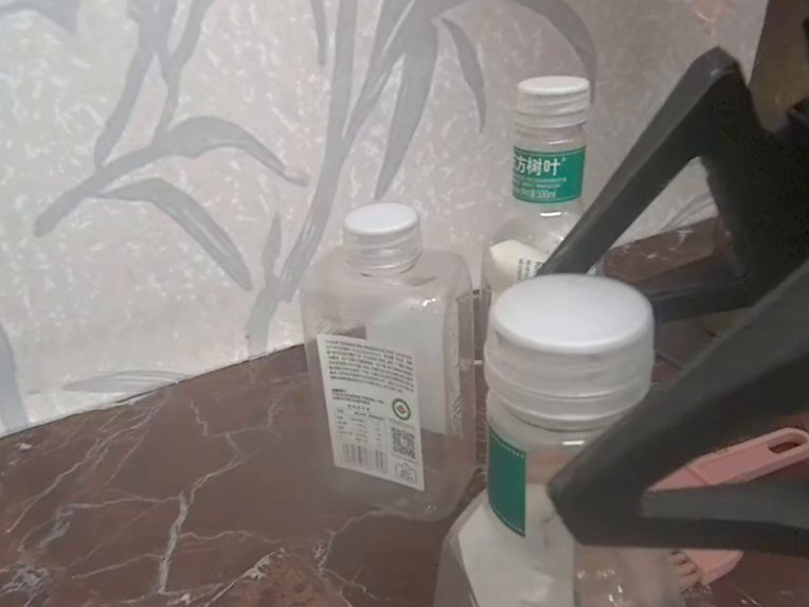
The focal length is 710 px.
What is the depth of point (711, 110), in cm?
17.6
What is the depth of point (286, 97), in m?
0.568
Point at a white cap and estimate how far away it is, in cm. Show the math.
Position in the image: (572, 326)
Endpoints: (485, 350), (652, 350)
Apparent span = 652 − 485 = 167 px
True span ≈ 3.9 cm
Depth = focal length × true span / apparent span = 710 × 3.9 / 167 = 16.6 cm
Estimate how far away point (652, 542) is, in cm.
14.5
